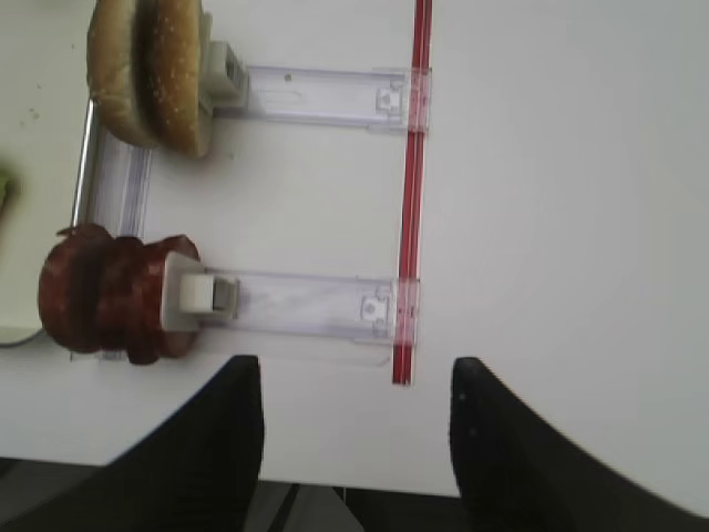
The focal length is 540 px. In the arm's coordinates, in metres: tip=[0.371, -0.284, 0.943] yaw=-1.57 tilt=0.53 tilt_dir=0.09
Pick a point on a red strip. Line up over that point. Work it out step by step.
Red strip: at (404, 359)
Going straight down, the gripper lands at: (371, 358)
Gap right in the image ≈ 0.019 m
Gap up in the image ≈ -0.001 m
Image right, in the arm's axes = (cos(yaw), sin(yaw)) = (cos(-1.57), sin(-1.57)) = (0.001, -1.000)
Image up, in the arm's axes = (-sin(yaw), cos(yaw)) = (1.000, 0.001)
Move = gap right × image right + gap up × image up = 0.019 × (0.001, -1.000) + (-0.001) × (1.000, 0.001) = (-0.001, -0.019) m
Target = tip + move = (0.371, -0.284) + (-0.001, -0.019) = (0.370, -0.303) m
Length of the move = √((-0.001)² + (-0.019)²) = 0.019 m
Lined up to begin with (within 0.02 m)? 0.019 < 0.02, so yes
